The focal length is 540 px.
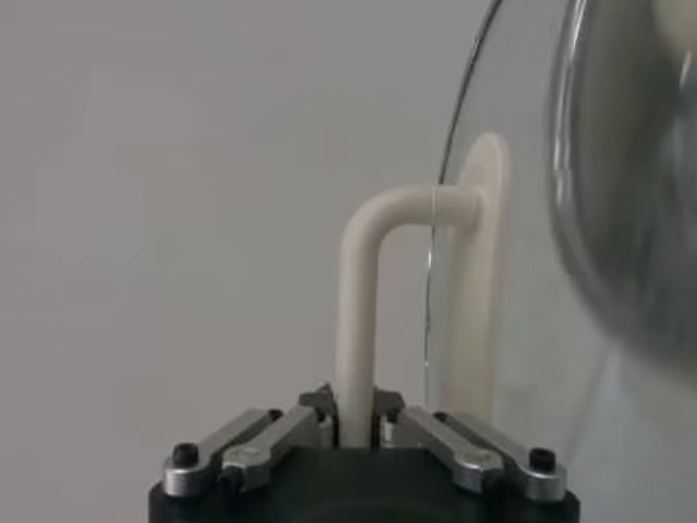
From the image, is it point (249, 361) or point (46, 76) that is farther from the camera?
point (249, 361)

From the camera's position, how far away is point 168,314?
586 mm

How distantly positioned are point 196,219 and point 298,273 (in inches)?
4.69

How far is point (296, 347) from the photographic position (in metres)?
0.60

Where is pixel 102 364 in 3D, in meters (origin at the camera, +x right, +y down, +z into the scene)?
(-0.280, 0.117, 0.601)

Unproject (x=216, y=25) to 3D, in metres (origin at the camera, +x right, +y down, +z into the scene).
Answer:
(-0.121, -0.214, 0.487)

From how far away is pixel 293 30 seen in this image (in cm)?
49.0

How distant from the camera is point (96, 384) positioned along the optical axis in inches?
23.99

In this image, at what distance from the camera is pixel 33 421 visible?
0.62 metres

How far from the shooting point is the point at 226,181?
53.9 centimetres

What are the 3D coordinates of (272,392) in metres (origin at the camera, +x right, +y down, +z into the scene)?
(-0.089, 0.150, 0.619)

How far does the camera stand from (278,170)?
53.5 centimetres

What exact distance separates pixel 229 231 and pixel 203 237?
2.9 centimetres

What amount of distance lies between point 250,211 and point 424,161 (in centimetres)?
18.1

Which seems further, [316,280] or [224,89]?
[316,280]

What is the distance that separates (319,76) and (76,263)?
0.32 metres

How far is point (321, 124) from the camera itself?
52.0cm

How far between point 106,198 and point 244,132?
0.16 metres

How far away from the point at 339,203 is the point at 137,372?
304 millimetres

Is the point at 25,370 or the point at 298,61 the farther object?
the point at 25,370

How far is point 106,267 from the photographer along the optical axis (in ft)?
1.85
